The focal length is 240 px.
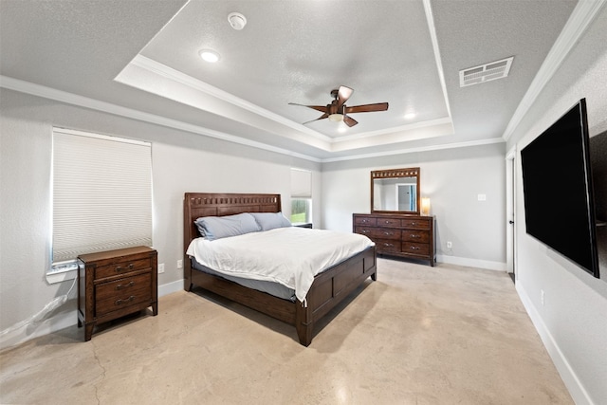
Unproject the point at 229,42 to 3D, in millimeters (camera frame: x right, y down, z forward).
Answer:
(-673, -1450, 2152)

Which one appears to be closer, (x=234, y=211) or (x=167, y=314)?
(x=167, y=314)

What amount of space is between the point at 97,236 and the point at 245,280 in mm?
1852

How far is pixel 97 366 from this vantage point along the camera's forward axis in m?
1.96

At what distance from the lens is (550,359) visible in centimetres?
198

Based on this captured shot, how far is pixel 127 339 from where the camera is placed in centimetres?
232

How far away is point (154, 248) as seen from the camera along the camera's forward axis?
3281mm

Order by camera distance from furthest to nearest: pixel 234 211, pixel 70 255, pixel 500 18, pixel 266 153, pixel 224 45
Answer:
pixel 266 153
pixel 234 211
pixel 70 255
pixel 224 45
pixel 500 18

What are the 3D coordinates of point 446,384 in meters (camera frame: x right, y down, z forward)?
(1.05, 1.34, 1.75)

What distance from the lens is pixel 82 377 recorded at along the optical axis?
6.03ft

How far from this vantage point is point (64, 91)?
8.19 feet

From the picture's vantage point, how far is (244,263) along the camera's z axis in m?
2.69

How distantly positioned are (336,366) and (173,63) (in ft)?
10.8

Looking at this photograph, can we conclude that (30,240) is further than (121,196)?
No

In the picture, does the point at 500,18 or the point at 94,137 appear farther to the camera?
the point at 94,137

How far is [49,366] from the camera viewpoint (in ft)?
6.42

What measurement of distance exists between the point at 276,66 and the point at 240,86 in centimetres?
70

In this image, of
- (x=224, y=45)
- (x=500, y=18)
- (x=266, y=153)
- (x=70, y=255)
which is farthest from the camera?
(x=266, y=153)

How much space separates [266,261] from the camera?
252 centimetres

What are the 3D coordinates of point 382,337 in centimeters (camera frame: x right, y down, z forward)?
(78, 133, 234)

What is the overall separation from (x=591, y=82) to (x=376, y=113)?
270 cm

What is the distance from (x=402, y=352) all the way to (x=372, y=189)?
13.5 feet

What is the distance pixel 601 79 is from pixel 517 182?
2.24 metres
